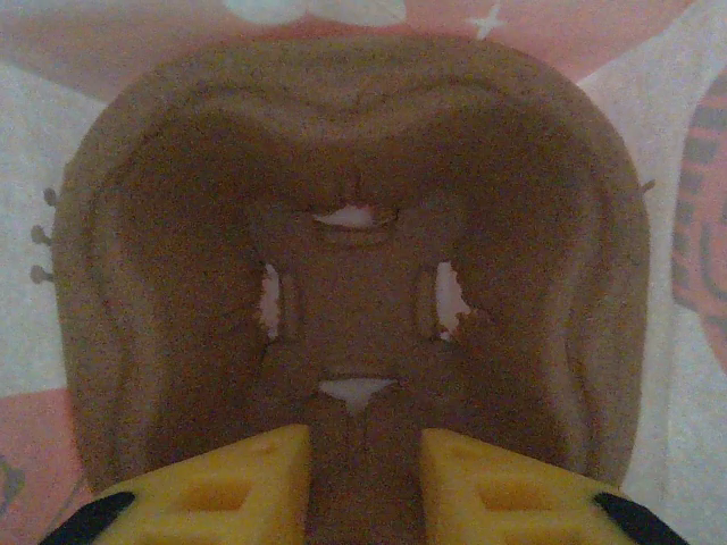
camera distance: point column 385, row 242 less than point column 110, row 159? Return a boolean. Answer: false
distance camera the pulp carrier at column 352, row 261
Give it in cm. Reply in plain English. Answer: The distance from the camera to the pulp carrier at column 352, row 261 is 11.6 cm.
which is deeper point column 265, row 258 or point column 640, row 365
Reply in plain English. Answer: Given point column 265, row 258 and point column 640, row 365, the farther one from the lens is point column 265, row 258.
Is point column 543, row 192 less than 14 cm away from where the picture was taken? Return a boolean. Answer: true
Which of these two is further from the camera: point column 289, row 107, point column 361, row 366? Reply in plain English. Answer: Depth comparison of point column 289, row 107 and point column 361, row 366: the farther is point column 361, row 366.
